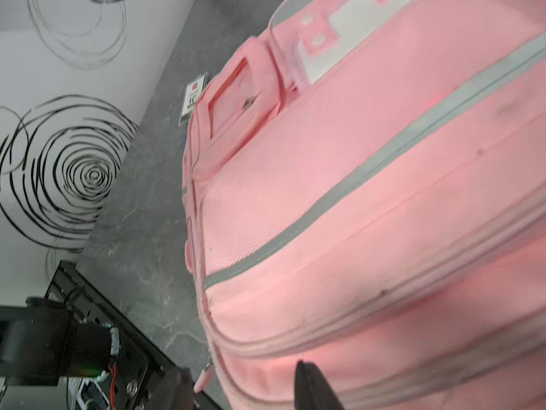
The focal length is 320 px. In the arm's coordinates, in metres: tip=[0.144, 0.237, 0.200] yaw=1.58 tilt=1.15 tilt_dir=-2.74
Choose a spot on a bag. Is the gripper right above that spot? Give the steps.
Bag: at (448, 166)
Going straight down, the gripper lands at: (345, 385)
Offset right in the picture: about 0.066 m
Offset up in the picture: about 0.072 m
Picture right, in the arm's axes = (cos(yaw), sin(yaw)) = (cos(1.58), sin(1.58)) = (-0.009, 1.000)
Picture up, in the arm's axes = (-sin(yaw), cos(yaw)) = (-1.000, -0.009)
Move = offset right * picture right + offset up * picture up = 0.066 * (-0.009, 1.000) + 0.072 * (-1.000, -0.009) = (-0.073, 0.065) m
Goal = tip + move = (0.144, 0.237) + (-0.073, 0.065) = (0.071, 0.302) m
Length of the move = sqrt((-0.073)^2 + 0.065^2) = 0.098 m
Lined up (within 0.02 m)? 0.098 >= 0.02, so no
